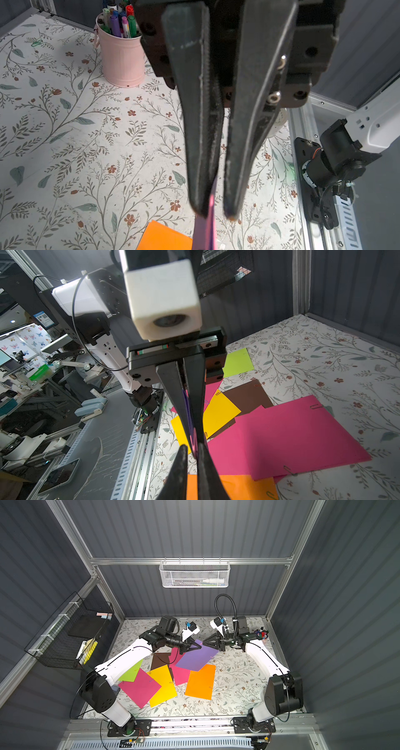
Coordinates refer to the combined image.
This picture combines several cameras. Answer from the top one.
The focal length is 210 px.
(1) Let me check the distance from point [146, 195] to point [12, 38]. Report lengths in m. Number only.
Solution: 0.464
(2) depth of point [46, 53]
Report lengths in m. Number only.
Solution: 0.499
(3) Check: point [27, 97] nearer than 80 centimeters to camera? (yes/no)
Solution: Yes
